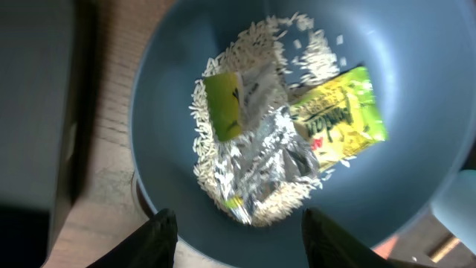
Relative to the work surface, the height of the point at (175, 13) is 1.9in.
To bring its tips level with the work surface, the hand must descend 3.6in.
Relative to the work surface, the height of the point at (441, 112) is 1.4in.
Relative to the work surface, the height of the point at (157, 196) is 1.8in.
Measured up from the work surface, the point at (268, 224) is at 0.6in.
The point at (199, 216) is 1.2in above the work surface.
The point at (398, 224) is 1.9in above the work surface.
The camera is 6.6in above the work surface.
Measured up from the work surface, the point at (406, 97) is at 0.7in.
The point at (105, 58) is 0.0in above the work surface.
